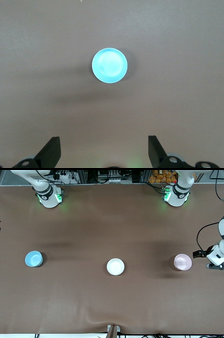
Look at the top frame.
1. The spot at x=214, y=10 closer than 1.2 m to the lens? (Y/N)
Y
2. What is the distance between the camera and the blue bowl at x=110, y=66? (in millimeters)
about 553 mm
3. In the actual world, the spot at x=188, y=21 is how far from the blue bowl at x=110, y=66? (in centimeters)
about 30.8 cm
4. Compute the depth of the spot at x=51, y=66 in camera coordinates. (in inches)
about 22.2 in
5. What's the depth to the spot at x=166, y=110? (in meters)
about 0.590 m
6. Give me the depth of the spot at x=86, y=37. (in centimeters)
about 52.9 cm
